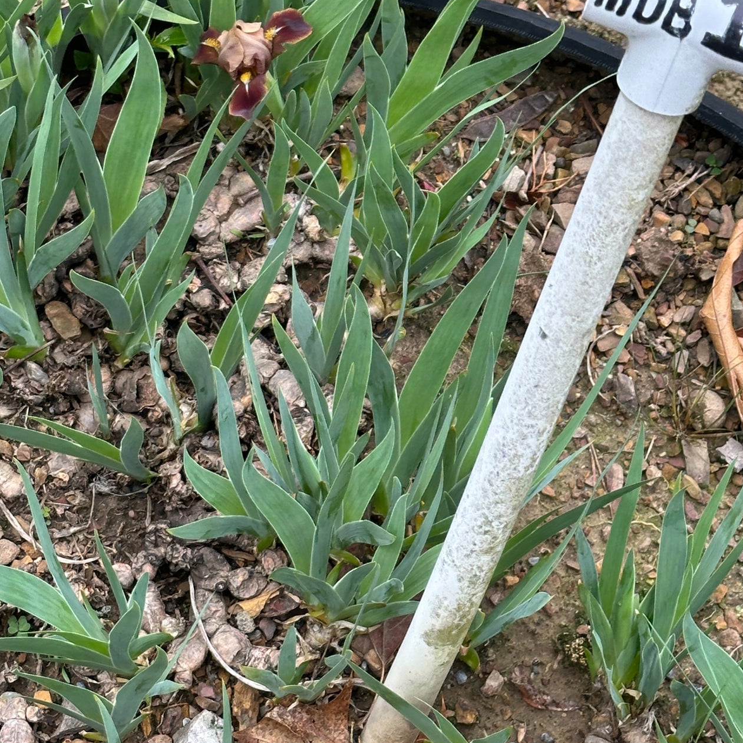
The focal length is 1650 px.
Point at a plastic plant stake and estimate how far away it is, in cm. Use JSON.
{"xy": [583, 271], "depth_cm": 50.7}
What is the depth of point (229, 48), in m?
0.735
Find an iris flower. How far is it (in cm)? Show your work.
Location: (250, 53)
Edge pixels: (230, 106), (296, 10)
Span in the image = √((296 − 230)² + (106 − 10)²) = 116 px
Real span ≈ 5.2 cm
Distance = focal length × real span / span in the image = 1650 × 5.2 / 116 = 74.0 cm
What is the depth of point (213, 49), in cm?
74.9
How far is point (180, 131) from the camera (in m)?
0.812
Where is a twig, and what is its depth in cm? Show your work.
Location: (214, 647)
Edge pixels: (190, 575), (263, 692)
Span in the image = √((263 − 190)² + (692 − 575)²) = 138 px
Real span ≈ 5.4 cm
Distance = focal length × real span / span in the image = 1650 × 5.4 / 138 = 64.6 cm
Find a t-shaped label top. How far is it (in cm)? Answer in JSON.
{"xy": [687, 24], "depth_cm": 46.7}
